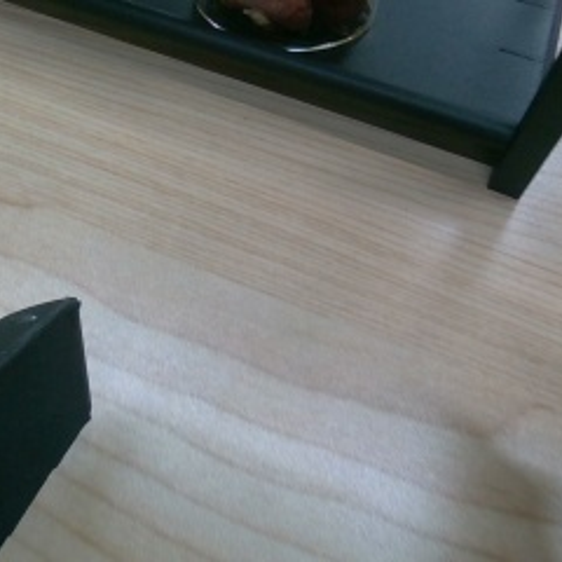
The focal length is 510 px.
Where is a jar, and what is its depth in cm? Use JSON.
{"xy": [305, 26], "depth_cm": 16.4}
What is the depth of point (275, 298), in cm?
12.5
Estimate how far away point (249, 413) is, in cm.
10.9
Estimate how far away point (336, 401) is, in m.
0.112
